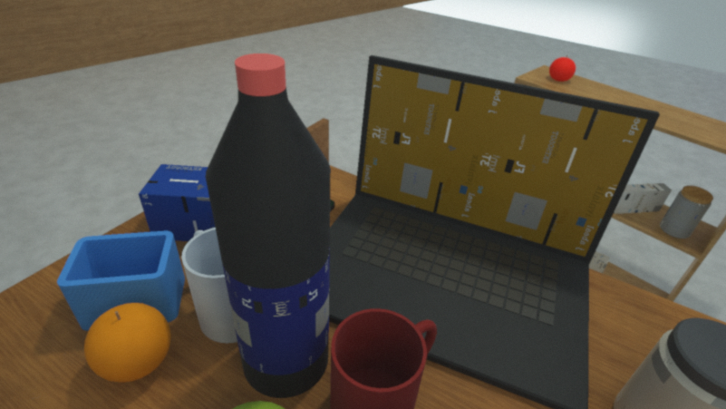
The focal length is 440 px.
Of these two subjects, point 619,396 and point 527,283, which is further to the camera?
point 527,283

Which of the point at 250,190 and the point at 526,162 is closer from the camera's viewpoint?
the point at 250,190

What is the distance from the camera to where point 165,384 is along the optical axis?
426 millimetres

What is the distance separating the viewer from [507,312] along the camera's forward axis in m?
0.504

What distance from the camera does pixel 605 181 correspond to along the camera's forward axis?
1.714 feet

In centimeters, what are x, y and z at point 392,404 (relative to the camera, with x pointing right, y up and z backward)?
(2.3, -15.7, -34.4)

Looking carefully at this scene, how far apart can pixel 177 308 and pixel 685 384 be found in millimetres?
484

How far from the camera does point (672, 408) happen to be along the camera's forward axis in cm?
35.4

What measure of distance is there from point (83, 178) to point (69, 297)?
72.32 inches

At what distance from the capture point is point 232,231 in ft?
0.983

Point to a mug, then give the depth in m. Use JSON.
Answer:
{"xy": [377, 364], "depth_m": 0.440}

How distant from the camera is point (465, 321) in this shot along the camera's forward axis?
49.1cm

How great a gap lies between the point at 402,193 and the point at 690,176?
2350 mm

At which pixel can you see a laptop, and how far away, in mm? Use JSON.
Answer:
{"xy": [485, 220], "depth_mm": 608}

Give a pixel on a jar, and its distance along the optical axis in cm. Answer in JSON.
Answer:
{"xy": [698, 381], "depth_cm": 33.2}

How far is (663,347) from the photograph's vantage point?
0.365 metres

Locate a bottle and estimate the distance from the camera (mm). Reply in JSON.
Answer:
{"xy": [273, 232], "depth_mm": 294}

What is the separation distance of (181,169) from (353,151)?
1738 millimetres

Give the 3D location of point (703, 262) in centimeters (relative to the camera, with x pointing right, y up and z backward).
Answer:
(137.7, -23.4, -175.7)

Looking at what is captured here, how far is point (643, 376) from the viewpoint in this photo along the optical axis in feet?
1.254
